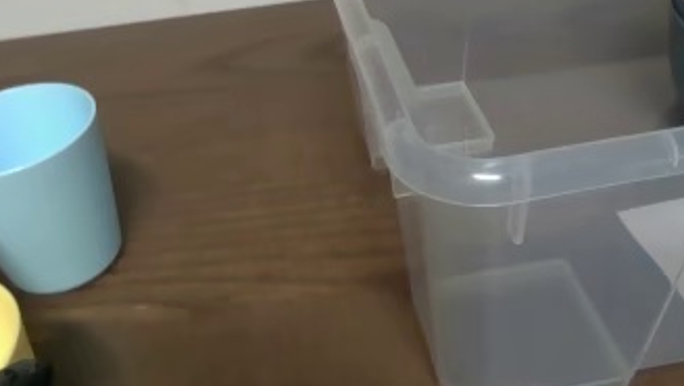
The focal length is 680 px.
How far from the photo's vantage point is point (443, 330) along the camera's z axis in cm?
24.3

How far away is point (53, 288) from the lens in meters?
0.342

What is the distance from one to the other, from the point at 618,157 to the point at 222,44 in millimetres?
418

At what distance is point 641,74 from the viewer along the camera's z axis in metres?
0.448

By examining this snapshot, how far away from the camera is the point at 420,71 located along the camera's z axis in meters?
0.445

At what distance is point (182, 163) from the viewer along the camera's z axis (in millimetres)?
425

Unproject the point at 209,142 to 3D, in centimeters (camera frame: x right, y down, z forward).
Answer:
(-8.5, -3.3, 43.9)

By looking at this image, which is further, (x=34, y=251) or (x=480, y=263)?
(x=34, y=251)

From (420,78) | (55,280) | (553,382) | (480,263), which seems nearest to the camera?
(480,263)

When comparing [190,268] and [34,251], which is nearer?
[34,251]

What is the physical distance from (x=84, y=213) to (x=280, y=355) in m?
0.113

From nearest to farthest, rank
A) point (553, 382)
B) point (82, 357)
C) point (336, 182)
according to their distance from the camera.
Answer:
1. point (553, 382)
2. point (82, 357)
3. point (336, 182)

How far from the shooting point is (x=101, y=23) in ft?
1.932

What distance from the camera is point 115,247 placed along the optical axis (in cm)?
35.6

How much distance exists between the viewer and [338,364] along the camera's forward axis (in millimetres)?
300

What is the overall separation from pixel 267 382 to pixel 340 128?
0.629ft

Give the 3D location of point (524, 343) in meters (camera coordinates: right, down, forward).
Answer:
(0.065, 0.053, 0.240)

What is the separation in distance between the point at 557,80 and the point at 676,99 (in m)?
0.076

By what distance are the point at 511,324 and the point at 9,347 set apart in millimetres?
161

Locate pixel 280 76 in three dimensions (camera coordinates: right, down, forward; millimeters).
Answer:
(-45, -87, 499)

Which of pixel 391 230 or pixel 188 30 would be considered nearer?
pixel 391 230

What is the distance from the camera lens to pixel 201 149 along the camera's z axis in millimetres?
436

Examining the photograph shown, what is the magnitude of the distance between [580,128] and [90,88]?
35.0cm
